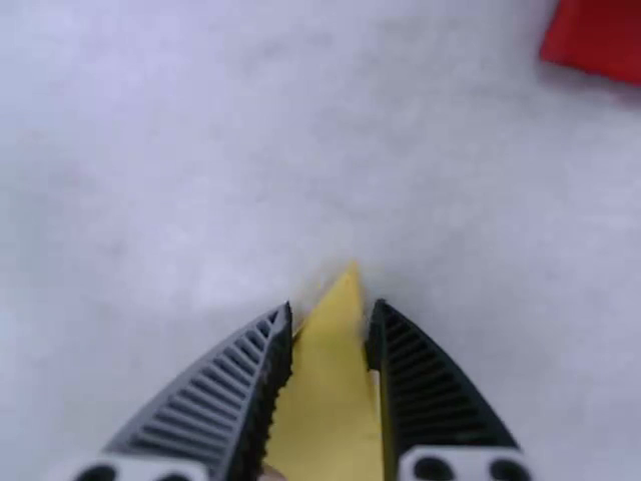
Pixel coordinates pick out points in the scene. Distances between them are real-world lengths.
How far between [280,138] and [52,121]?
2.03 inches

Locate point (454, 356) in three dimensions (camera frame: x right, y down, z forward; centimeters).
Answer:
(4.0, 3.4, 13.4)

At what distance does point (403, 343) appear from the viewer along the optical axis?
0.11m

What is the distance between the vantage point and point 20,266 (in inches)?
4.68

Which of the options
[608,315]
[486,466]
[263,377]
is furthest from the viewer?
[608,315]

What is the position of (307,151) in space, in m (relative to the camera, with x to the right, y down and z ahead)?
(-0.003, -0.021, 0.106)

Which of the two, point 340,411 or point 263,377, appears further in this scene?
point 340,411

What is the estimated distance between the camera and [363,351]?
4.93 inches

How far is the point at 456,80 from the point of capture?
0.327ft

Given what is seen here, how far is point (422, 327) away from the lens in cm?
12.9

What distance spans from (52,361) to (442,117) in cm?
12.7

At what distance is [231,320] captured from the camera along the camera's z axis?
0.13 m

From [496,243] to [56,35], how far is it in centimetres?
11.2

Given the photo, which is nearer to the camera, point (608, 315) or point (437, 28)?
point (437, 28)

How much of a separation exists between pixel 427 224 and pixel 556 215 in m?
0.03

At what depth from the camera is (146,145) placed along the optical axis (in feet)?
0.35

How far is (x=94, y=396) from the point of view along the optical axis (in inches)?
5.48

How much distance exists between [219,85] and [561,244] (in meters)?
0.09

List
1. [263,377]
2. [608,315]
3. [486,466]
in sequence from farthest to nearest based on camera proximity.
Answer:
[608,315], [263,377], [486,466]

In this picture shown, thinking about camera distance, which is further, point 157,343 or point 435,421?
point 157,343

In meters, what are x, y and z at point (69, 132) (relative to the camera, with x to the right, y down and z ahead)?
(-0.057, -0.025, 0.104)

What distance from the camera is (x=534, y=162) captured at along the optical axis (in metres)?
0.11

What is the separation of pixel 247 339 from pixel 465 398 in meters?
0.05
